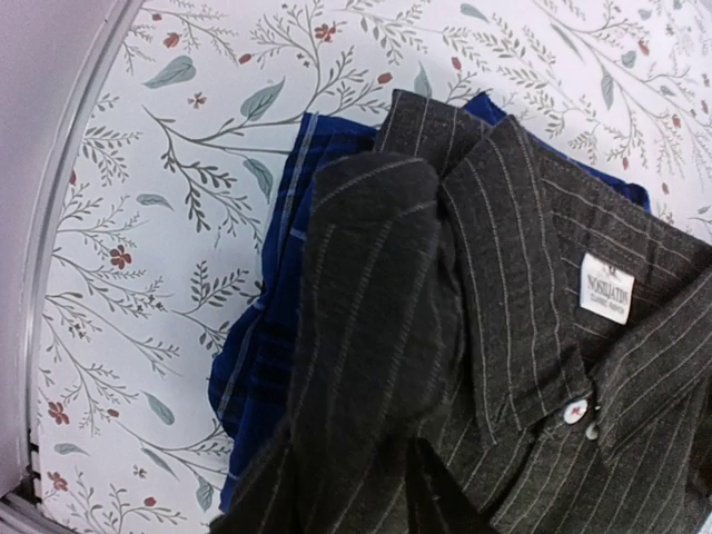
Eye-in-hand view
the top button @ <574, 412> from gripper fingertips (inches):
3.6
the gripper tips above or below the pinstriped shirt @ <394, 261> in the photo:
below
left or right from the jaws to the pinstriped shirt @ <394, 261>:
right
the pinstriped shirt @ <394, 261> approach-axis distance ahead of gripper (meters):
0.030
